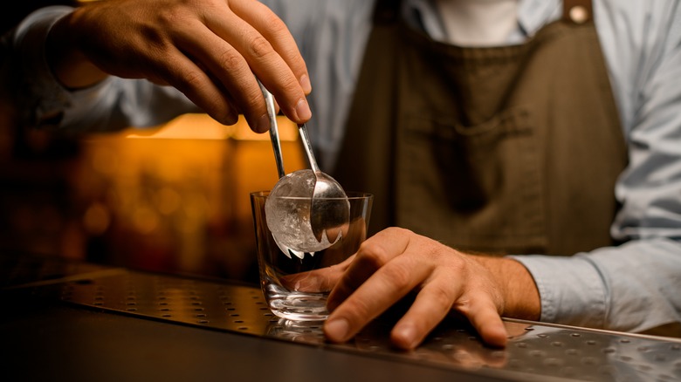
The distance separating the ice sphere at (293, 213) and the glass tumbler wall at (306, 269) is roughly 0.04 meters.
The camera is separated from the ice sphere at (293, 213) by 0.64 meters.
The scene depth at the glass tumbler wall at (306, 269) is 0.65 meters.
From the camera's viewpoint, the farther of the spot at (292, 297) and the spot at (677, 273) is the spot at (677, 273).
The distance from the spot at (292, 297) to the spot at (400, 282) is 0.08 meters.
The spot at (223, 40) and the spot at (400, 282) differ in depth, and the closer of them is the spot at (400, 282).
